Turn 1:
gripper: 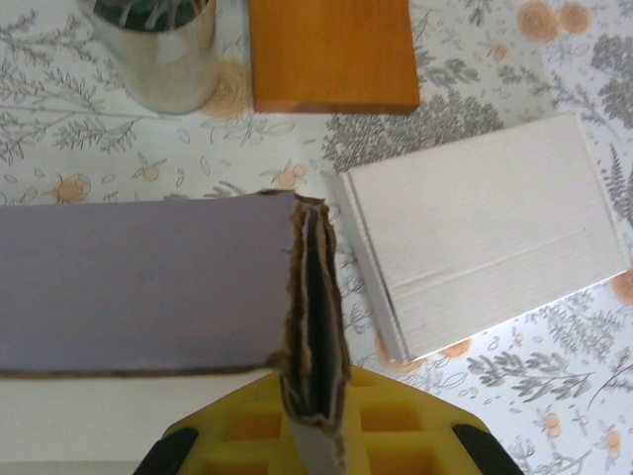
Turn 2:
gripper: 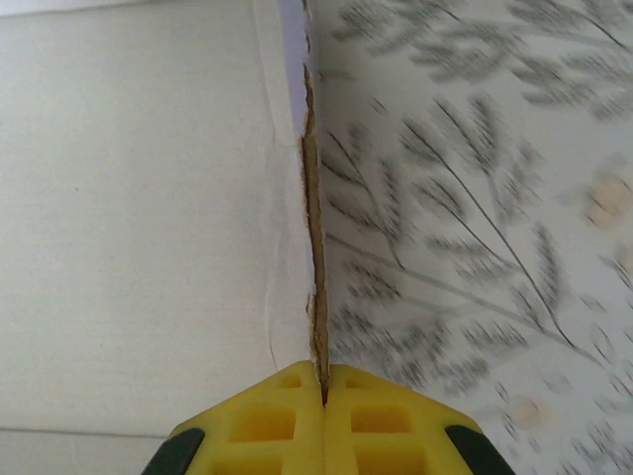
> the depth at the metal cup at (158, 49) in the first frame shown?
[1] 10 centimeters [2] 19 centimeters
2
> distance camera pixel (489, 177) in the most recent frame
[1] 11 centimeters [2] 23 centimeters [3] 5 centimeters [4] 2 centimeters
1
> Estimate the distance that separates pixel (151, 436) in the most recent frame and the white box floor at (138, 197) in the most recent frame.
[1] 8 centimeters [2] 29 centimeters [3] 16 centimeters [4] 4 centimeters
1
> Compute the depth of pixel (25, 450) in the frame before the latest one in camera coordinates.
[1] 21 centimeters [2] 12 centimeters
1
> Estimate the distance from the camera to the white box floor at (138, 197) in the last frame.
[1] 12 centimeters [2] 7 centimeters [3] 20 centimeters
1
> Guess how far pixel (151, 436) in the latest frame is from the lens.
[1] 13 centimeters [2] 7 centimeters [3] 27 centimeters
1
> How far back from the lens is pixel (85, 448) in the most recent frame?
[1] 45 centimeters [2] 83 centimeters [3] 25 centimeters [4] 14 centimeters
4
